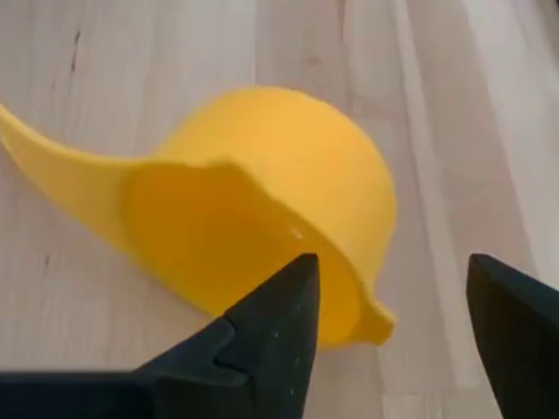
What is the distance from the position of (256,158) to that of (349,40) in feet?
0.55

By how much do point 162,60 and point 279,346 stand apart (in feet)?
0.59

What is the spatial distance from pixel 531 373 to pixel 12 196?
175mm

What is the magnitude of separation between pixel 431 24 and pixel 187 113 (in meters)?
0.17

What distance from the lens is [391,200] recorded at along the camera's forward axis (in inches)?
6.00

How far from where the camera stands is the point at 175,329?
175mm

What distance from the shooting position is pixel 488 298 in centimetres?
9.1

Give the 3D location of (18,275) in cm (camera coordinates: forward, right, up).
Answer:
(17.0, -8.5, -2.2)

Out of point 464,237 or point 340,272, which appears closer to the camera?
point 340,272

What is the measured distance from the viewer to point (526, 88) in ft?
0.96

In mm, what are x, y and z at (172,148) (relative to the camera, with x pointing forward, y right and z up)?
(137, -29, 17)

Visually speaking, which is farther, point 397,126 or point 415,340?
point 397,126

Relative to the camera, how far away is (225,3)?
0.811 feet

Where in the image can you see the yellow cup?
[256, 221]

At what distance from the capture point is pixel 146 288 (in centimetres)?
17.9

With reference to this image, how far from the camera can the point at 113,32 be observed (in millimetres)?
221

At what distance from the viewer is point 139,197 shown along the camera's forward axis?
148mm

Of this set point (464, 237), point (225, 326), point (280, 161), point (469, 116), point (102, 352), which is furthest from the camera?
point (469, 116)
